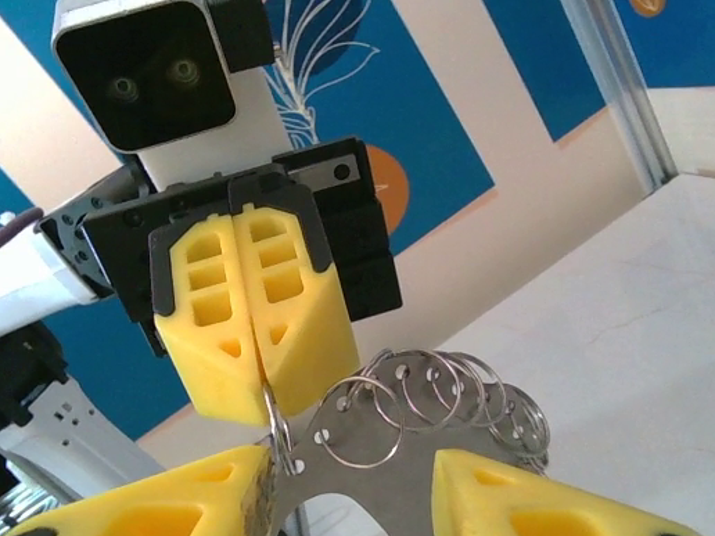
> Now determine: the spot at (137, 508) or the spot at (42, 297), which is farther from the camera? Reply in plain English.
Of the spot at (137, 508) and the spot at (42, 297), the camera is farther from the spot at (42, 297).
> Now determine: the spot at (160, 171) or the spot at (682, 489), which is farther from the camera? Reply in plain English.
Of the spot at (160, 171) and the spot at (682, 489), the camera is farther from the spot at (682, 489).
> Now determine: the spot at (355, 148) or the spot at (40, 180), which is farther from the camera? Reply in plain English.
Of the spot at (355, 148) and the spot at (40, 180), the camera is farther from the spot at (40, 180).
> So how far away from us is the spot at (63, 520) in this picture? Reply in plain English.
The scene depth at the spot at (63, 520) is 6.5 centimeters.
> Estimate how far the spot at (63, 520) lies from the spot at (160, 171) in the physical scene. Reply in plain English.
Measured in 3D, the distance from the spot at (160, 171) to the spot at (63, 520) is 14.8 centimeters.
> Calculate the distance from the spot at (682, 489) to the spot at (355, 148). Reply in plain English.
The actual distance between the spot at (682, 489) and the spot at (355, 148) is close to 42.4 centimeters.
